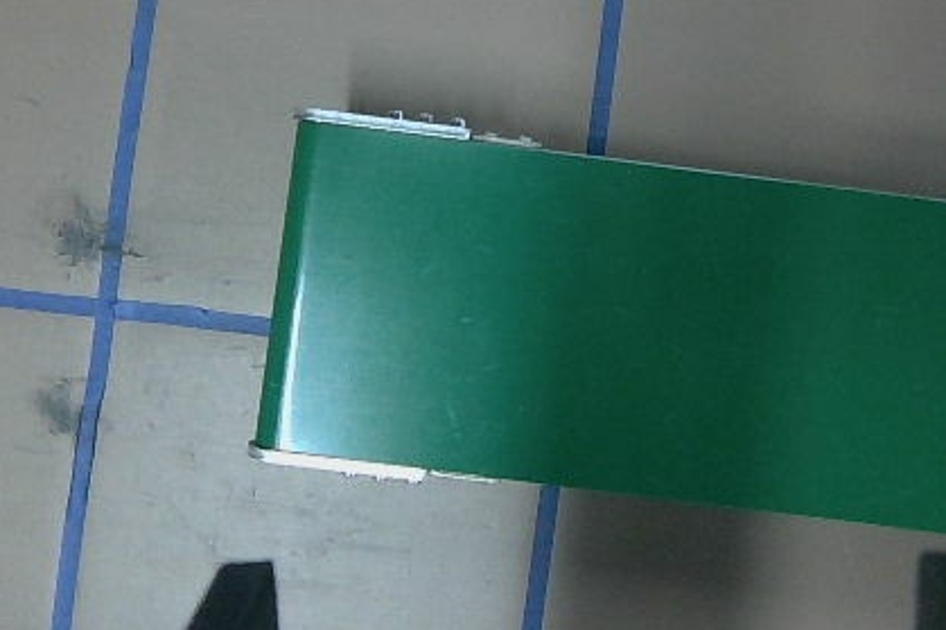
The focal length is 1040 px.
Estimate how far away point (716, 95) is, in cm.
54.6
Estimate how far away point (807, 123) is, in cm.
54.6
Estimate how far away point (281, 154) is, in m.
0.544
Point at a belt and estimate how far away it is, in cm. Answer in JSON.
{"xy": [728, 346], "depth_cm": 47.1}
